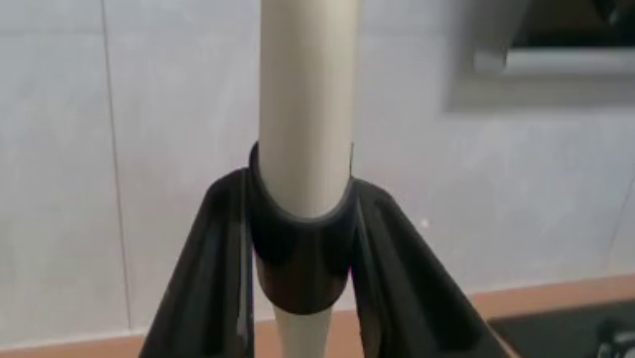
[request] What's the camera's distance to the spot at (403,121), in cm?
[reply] 75.6 centimeters
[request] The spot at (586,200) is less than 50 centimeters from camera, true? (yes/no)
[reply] No
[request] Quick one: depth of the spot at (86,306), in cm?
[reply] 69.2 centimeters
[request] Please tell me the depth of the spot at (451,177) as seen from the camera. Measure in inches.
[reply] 32.6 inches
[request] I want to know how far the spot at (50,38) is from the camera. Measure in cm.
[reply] 55.8 centimeters
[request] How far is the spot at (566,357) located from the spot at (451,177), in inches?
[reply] 11.6 inches
